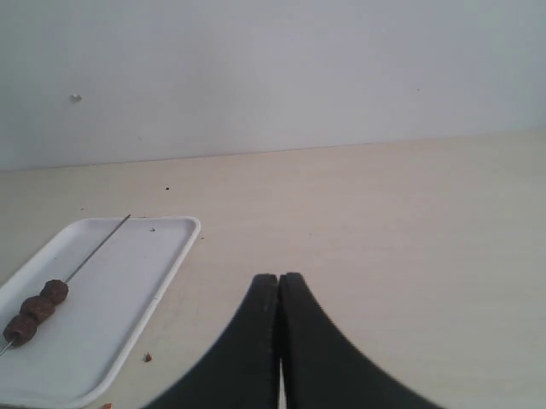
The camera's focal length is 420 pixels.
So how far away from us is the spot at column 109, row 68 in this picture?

~25.5 in

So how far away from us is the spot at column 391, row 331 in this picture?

~13.7 in

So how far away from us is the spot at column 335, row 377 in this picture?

~2.7 in

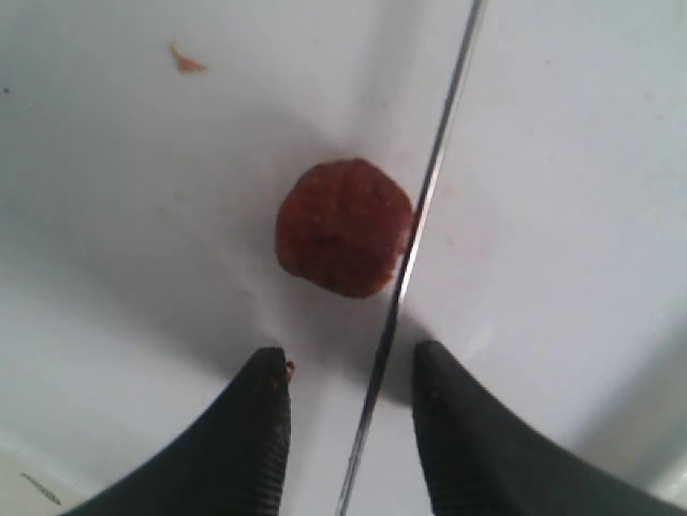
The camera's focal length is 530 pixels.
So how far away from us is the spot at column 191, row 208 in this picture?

~4.6 in

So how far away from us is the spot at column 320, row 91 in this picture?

~4.3 in

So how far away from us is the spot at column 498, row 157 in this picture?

~4.3 in

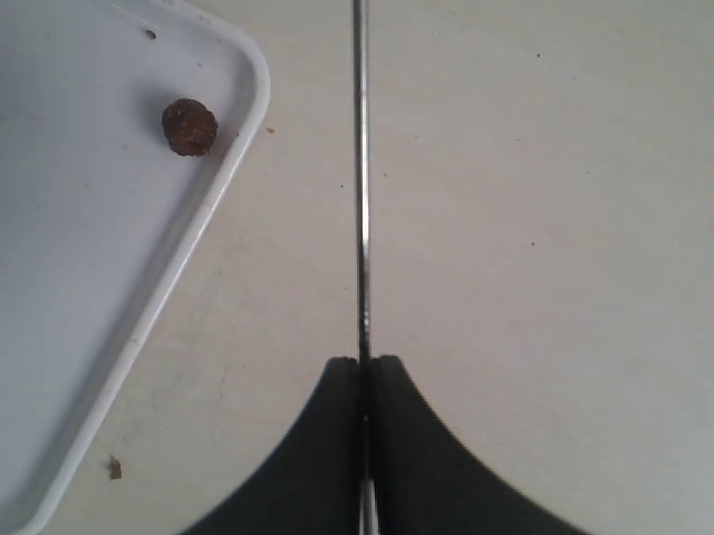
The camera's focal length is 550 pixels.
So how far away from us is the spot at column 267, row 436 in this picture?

~9.7 in

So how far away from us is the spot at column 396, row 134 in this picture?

~9.9 in

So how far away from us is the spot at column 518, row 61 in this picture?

~9.9 in

